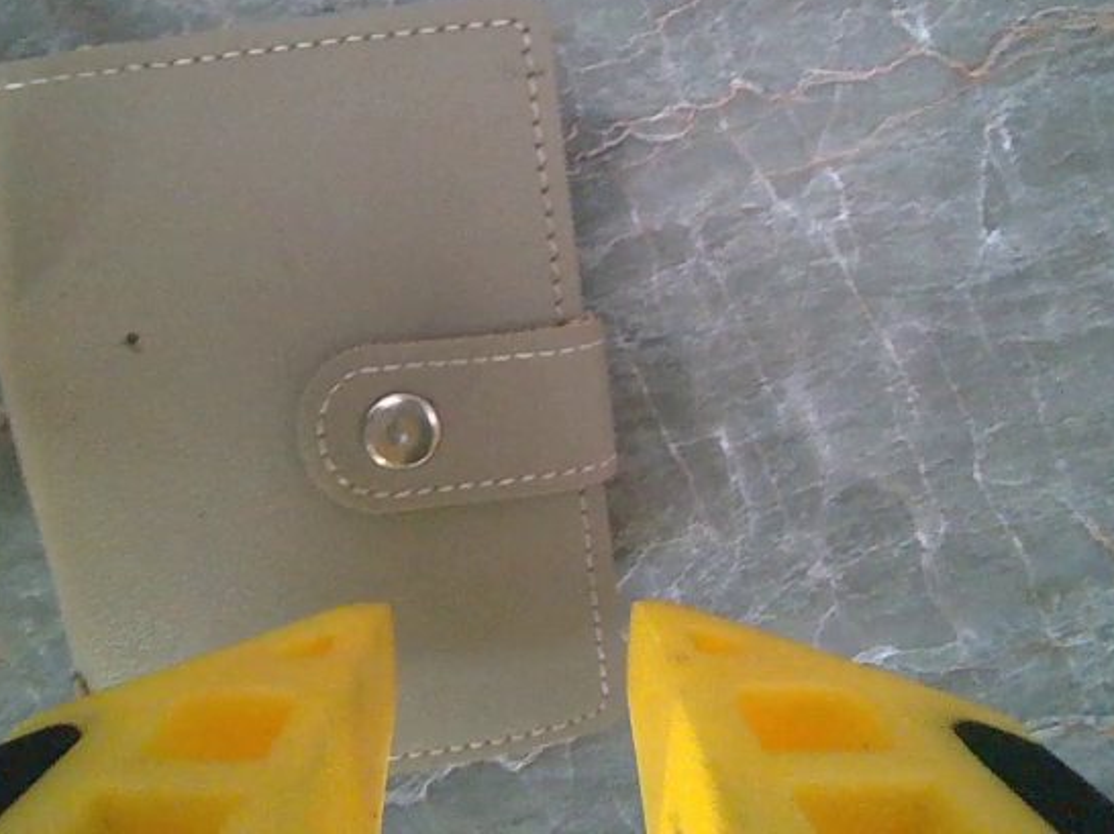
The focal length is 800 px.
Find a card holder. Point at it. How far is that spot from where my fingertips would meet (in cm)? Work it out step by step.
Where the fingertips would meet: at (511, 637), depth ≈ 9.3 cm
Card holder: at (298, 345), depth ≈ 10.3 cm
Forward = object depth - fingertip depth = 10.3 - 9.3 = 1.0 cm
Right of the fingertips ≈ -2.7 cm
Down from the fingertips ≈ -3.4 cm
Straight-line distance = √(forward² + right² + down²) = √(1.0² + (-2.7)² + (-3.4)²) = 4.5 cm
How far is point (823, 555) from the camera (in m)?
0.124
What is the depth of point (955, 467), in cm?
12.1
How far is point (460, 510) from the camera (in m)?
0.107
